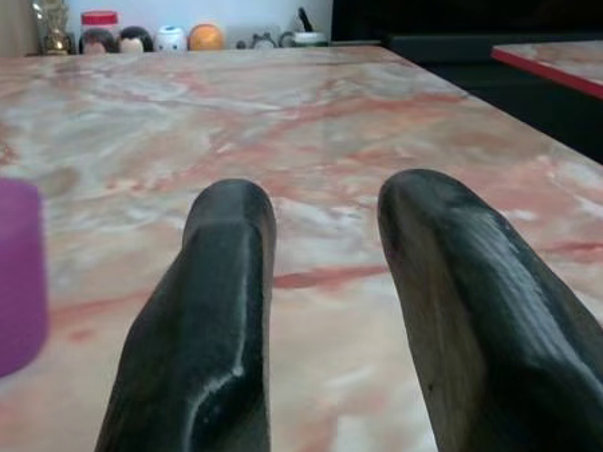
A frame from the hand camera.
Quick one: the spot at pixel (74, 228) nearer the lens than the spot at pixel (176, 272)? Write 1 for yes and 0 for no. 0
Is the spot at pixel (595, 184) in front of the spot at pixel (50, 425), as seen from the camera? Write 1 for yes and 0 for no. 0
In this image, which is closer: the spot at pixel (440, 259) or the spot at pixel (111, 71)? the spot at pixel (440, 259)
